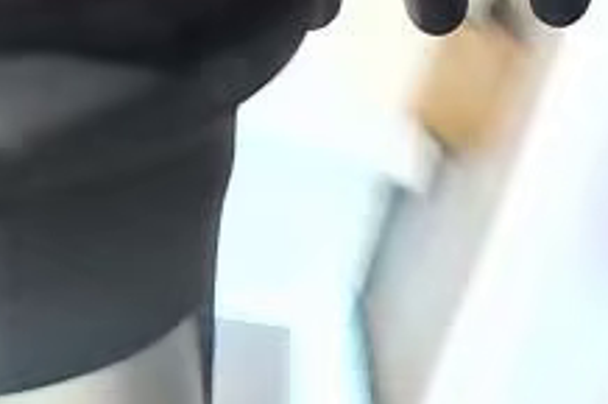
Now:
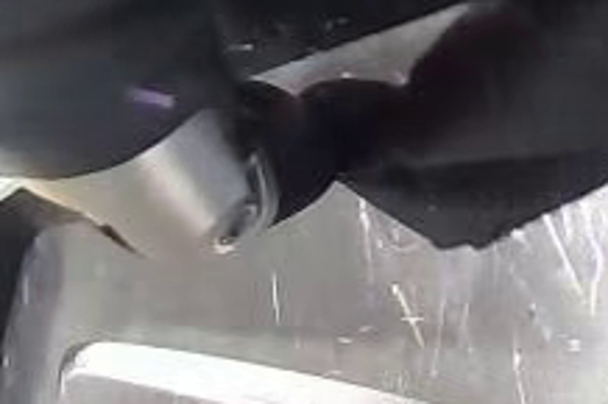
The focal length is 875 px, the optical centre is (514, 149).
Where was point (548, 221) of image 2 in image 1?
out of view
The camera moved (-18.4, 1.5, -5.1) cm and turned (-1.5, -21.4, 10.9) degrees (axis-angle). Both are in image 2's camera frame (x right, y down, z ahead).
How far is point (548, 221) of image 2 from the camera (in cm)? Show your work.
Same point in image 1: out of view, so can't triangulate
Depth: about 11.1 cm
